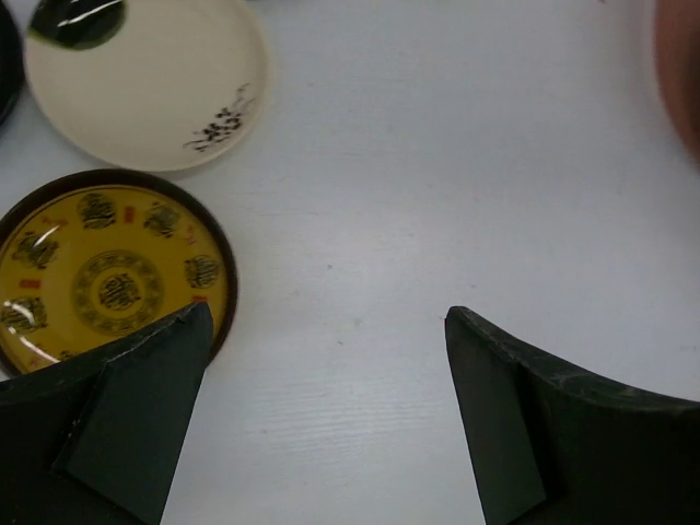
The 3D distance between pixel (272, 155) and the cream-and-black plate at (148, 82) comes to 98 millimetres.
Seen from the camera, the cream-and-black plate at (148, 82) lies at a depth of 294 millimetres.
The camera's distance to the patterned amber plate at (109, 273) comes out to 279 millimetres.
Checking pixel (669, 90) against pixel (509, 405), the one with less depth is pixel (509, 405).
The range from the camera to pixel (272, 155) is 313 millimetres.
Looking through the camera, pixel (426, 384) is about 322 millimetres away.
